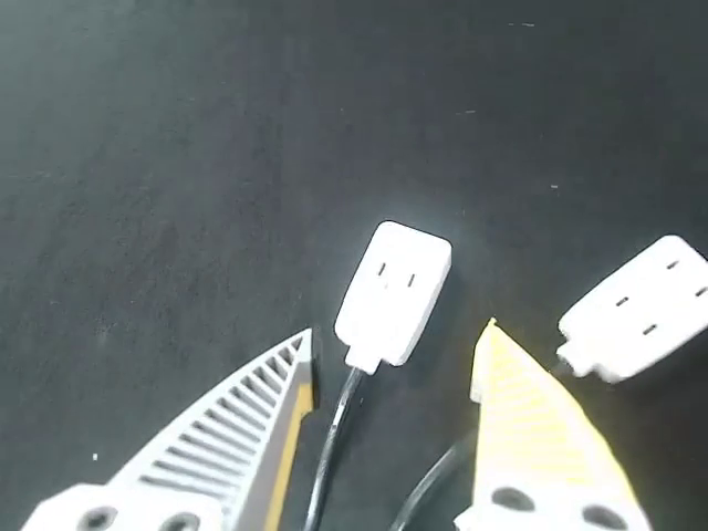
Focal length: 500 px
Input: Range to the spot at (x=224, y=152)? (Unit: cm)
Output: ~24.7 cm.
Input: What is the depth value of the spot at (x=511, y=320)? (Unit: cm)
Output: ~19.3 cm.
Input: For the spot at (x=505, y=308) and the spot at (x=143, y=166), which is farther from the camera?
Output: The spot at (x=143, y=166).
